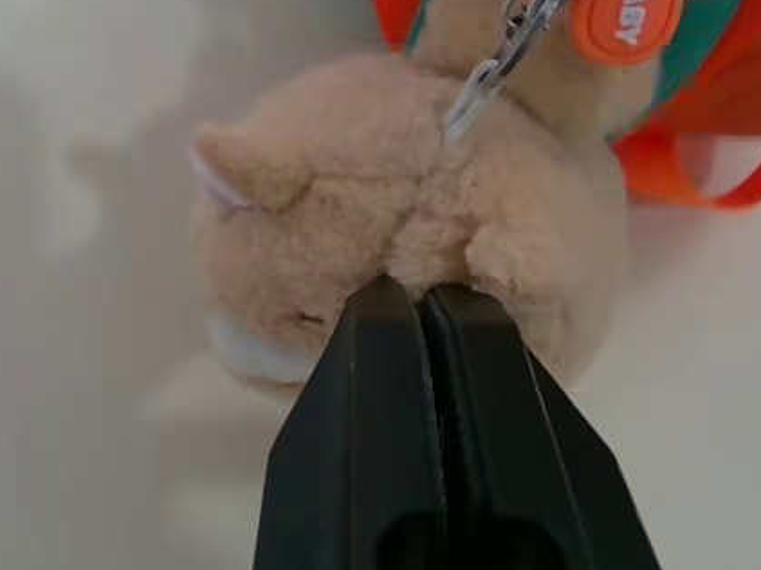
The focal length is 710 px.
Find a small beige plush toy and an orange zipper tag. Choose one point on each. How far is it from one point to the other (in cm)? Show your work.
Small beige plush toy: at (336, 188), depth ≈ 9.7 cm
Orange zipper tag: at (628, 8), depth ≈ 8.5 cm
Offset across the image ≈ 4.1 cm
Depth offset = 9.7 - 8.5 = 1.2 cm
Distance = √(offset across the image² + depth offset²) = √(4.1² + 1.2²) = 4.3 cm
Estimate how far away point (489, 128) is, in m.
0.10
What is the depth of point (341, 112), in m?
0.10
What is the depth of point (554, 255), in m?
0.09
